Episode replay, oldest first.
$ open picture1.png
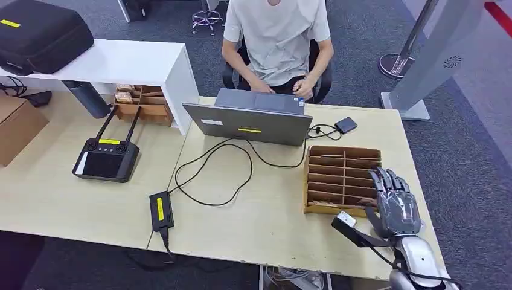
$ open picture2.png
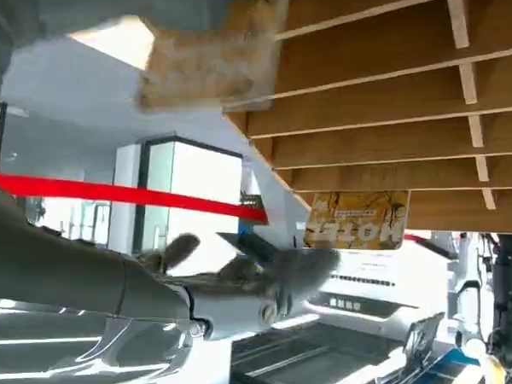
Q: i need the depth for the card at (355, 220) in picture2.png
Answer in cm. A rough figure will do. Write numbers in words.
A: Nineteen centimetres.
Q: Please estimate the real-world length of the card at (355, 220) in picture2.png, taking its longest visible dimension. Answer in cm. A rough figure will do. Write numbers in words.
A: Five centimetres.
